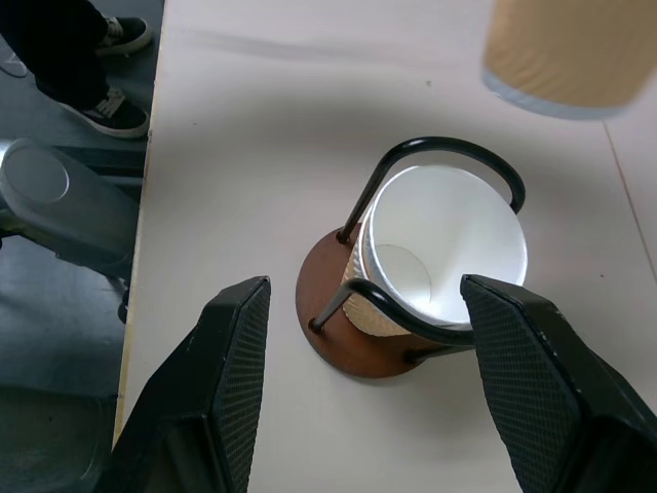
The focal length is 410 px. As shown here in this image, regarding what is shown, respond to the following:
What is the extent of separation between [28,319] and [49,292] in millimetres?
70

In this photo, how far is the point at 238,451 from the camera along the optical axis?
0.228 feet

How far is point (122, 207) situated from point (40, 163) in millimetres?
97

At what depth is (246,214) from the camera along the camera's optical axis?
0.291 m

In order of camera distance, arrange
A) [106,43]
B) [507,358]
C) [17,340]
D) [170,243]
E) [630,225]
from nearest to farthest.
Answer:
[507,358], [170,243], [630,225], [17,340], [106,43]

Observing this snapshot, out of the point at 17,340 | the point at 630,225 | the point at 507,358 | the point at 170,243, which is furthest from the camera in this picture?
the point at 17,340

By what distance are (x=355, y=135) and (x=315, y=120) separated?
0.112 feet

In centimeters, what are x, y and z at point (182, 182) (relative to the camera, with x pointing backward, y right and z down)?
(-29.1, -10.1, -4.6)

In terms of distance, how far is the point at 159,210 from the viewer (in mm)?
281

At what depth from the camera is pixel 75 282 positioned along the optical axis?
2.994 feet

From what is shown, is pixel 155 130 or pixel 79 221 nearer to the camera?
pixel 155 130

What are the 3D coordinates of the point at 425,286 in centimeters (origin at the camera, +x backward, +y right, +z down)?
(-23.6, 5.9, 2.3)

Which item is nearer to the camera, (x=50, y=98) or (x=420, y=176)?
(x=420, y=176)

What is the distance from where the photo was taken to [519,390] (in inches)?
2.96

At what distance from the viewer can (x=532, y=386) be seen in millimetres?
71

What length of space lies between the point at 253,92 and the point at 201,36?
7.0cm

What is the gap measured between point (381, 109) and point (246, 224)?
152 millimetres

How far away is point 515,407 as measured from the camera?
77 millimetres

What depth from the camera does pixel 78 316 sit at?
0.892m

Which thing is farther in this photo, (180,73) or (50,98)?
(50,98)

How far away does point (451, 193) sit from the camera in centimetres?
19.6

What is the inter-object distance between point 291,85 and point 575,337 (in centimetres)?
31.1

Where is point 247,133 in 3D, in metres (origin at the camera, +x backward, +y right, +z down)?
(-0.313, -0.058, -0.088)
